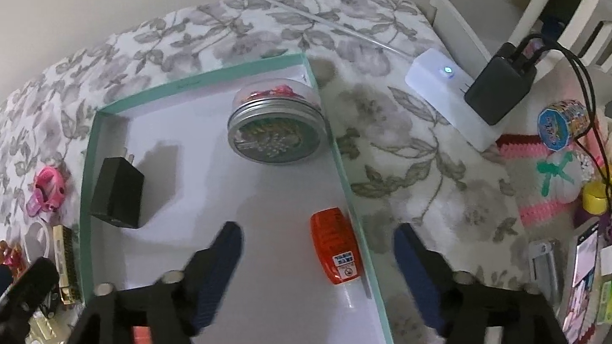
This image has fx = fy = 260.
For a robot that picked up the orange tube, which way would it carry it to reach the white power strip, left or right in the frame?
Right
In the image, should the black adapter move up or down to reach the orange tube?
Down
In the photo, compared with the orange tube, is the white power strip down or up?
Up
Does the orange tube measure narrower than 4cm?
Yes
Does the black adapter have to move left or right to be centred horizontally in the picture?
Left
